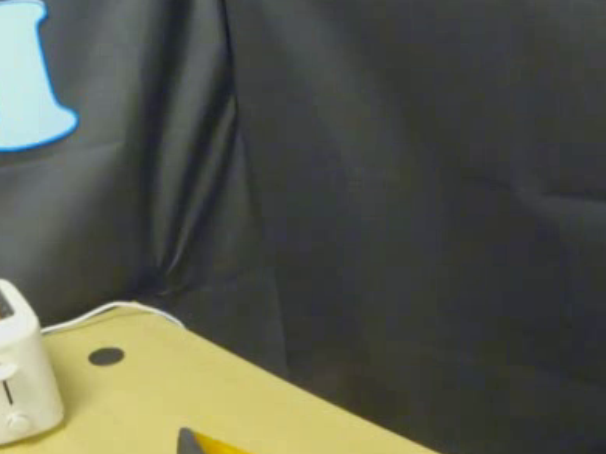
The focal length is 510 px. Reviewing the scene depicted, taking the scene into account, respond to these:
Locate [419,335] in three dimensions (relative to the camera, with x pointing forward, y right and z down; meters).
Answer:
(0.994, 0.256, 0.237)

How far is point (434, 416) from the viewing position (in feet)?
3.261

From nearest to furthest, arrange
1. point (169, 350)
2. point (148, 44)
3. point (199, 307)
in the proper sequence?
point (169, 350)
point (148, 44)
point (199, 307)

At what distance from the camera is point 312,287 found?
109.6 cm

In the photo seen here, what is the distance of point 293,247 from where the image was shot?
110.0 centimetres

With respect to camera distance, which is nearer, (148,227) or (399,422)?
(148,227)

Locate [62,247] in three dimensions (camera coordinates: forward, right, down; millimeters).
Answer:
(795, -419, 40)

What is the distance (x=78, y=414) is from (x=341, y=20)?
917 mm

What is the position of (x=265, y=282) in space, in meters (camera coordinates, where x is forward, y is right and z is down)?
(1.134, -0.083, 0.142)

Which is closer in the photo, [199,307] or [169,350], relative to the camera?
[169,350]

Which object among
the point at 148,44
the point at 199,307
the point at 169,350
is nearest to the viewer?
the point at 169,350

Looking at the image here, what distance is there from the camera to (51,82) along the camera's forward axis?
0.783m

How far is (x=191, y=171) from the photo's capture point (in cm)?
98.9

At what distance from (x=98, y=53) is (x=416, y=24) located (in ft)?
2.039

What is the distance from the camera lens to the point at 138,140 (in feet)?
2.887

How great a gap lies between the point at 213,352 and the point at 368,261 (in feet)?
1.396

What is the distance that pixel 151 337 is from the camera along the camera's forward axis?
766 mm

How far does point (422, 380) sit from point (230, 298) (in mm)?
477

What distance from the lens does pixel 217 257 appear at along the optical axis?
41.33 inches

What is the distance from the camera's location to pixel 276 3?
99.1 cm

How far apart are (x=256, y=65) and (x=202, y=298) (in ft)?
1.910

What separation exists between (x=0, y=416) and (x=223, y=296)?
2.107 ft

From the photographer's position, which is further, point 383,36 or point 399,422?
point 399,422
